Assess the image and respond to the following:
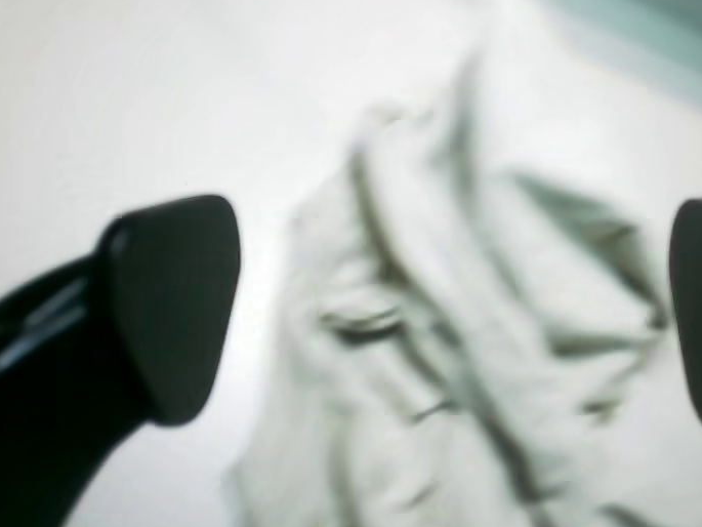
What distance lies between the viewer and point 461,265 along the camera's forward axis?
1.180 feet

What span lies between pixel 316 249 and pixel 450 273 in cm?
8.5

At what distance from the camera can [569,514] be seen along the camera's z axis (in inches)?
11.18

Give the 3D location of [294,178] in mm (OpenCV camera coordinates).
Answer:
(-34, -55, 374)

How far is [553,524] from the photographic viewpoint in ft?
0.92

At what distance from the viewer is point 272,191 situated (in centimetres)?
36.6

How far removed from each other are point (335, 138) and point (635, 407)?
0.884 feet

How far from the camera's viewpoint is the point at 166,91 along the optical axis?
1.273 feet

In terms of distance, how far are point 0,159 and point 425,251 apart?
0.784 feet

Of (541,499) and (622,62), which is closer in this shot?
(541,499)

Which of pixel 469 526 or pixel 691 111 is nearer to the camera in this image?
pixel 469 526

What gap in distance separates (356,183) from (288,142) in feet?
0.17

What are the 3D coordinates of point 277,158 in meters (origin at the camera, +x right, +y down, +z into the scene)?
(-0.046, -0.069, 0.380)

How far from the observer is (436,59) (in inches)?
18.35

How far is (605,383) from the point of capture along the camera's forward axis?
1.080 ft

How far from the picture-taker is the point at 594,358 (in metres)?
0.34

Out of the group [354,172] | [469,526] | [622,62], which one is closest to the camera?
[469,526]

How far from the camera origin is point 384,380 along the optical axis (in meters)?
0.31

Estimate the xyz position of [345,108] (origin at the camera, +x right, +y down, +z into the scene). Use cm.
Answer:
(-0.2, -11.4, 41.7)

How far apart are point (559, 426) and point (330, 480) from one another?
135mm

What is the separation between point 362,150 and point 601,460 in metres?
0.25

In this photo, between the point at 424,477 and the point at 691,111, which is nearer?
the point at 424,477

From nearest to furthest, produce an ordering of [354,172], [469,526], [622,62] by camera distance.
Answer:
[469,526], [354,172], [622,62]
